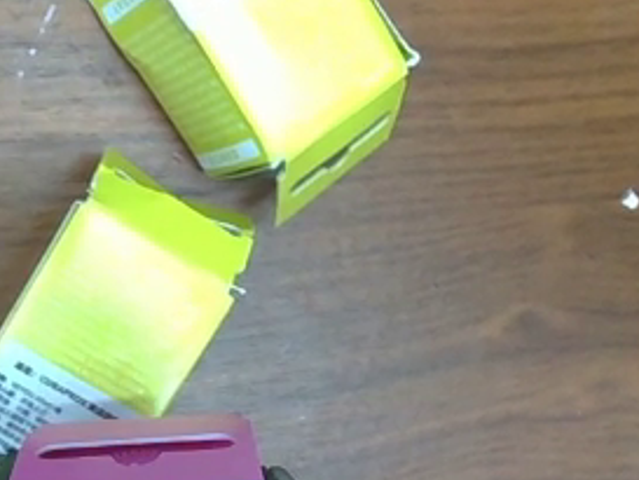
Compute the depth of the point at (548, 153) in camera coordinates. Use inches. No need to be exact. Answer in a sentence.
The point at (548, 153) sits 10 inches from the camera.
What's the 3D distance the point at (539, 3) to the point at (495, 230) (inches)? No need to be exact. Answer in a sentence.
Measured point to point, the point at (539, 3) and the point at (495, 230) are 2 inches apart.
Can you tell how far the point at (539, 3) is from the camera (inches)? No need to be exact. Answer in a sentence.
The distance between the camera and the point at (539, 3) comes out to 10 inches.
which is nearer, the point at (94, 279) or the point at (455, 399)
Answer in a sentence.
Between the point at (455, 399) and the point at (94, 279), the nearer to the camera turns out to be the point at (94, 279).
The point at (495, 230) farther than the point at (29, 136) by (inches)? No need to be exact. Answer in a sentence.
The difference in camera distance, the point at (495, 230) minus the point at (29, 136), is 2 inches.
